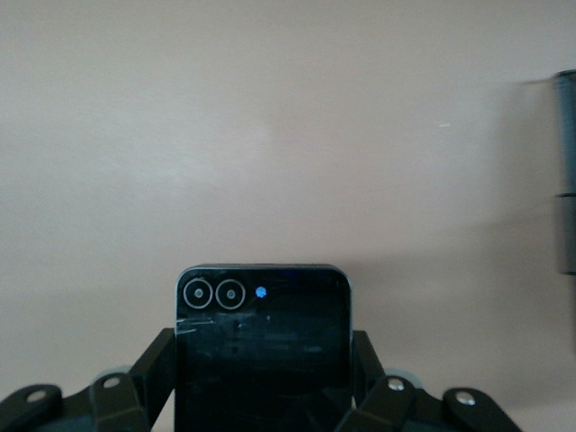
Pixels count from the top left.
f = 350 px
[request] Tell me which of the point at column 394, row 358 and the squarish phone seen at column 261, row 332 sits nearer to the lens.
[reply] the squarish phone seen at column 261, row 332
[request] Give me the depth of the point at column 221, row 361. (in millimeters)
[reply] approx. 140 mm
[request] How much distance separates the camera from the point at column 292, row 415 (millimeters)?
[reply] approx. 137 mm
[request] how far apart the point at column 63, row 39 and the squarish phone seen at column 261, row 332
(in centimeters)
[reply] approx. 37.1 cm
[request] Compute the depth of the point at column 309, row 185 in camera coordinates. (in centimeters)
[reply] approx. 36.5 cm
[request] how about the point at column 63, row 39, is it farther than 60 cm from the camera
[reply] no
